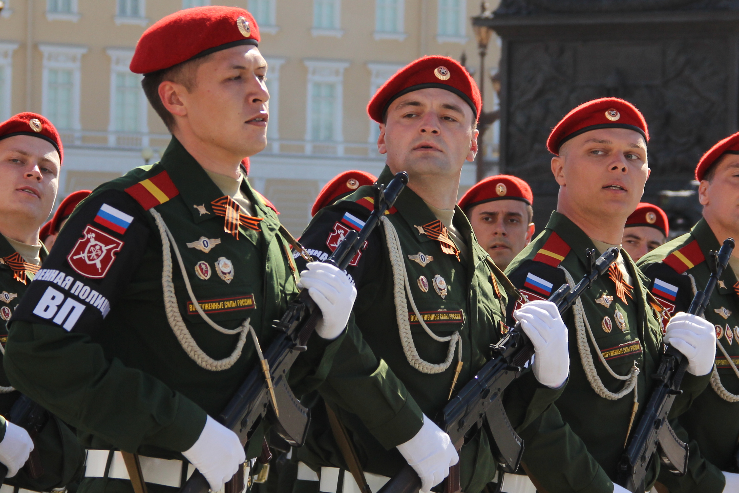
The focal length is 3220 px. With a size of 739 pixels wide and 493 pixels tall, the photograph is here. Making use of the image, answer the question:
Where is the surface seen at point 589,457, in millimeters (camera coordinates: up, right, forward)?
(-554, 578, 8474)

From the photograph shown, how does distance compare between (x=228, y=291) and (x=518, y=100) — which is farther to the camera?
(x=518, y=100)

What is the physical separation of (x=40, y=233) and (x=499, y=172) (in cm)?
570

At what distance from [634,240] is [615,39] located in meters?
3.43

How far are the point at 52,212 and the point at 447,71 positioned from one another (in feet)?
10.1

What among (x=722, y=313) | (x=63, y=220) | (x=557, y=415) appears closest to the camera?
(x=557, y=415)

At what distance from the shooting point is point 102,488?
22.9 ft

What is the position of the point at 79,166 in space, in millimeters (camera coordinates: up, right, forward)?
(1957, -7107, 79236)

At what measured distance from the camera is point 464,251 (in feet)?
28.1

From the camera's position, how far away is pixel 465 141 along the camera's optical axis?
8.56 m

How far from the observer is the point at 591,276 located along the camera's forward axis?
8834 millimetres

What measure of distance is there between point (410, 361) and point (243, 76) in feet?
3.60

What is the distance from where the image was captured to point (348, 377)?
7453mm

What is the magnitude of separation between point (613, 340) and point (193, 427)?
266cm

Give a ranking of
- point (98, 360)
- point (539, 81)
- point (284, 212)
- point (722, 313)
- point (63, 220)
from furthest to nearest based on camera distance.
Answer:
point (284, 212) → point (539, 81) → point (63, 220) → point (722, 313) → point (98, 360)

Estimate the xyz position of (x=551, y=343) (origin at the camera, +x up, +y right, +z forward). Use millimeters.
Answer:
(-245, 459, 8128)

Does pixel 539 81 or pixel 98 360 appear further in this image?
pixel 539 81

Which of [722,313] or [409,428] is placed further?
[722,313]

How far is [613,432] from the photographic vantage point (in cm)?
903

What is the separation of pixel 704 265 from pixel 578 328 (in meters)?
1.39

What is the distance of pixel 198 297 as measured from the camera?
6.93 m

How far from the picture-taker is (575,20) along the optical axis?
1787cm

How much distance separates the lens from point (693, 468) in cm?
952
